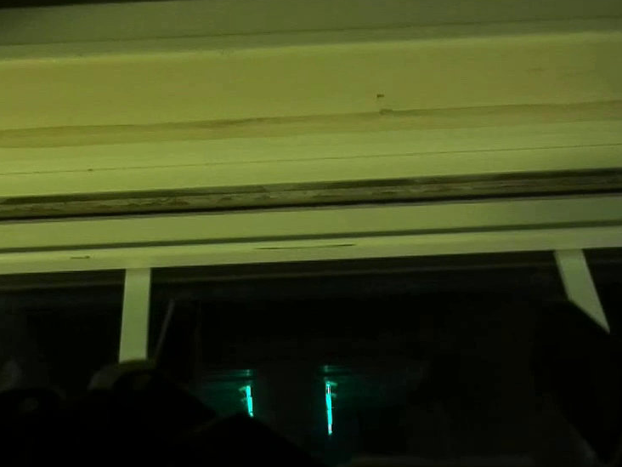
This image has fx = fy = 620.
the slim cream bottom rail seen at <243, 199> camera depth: 39.7 centimetres.
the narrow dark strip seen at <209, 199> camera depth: 39.5 centimetres.
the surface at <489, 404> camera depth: 36.4 centimetres.
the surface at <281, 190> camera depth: 39.7 centimetres.
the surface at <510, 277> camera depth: 40.5 centimetres.
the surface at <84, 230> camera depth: 37.9 centimetres.
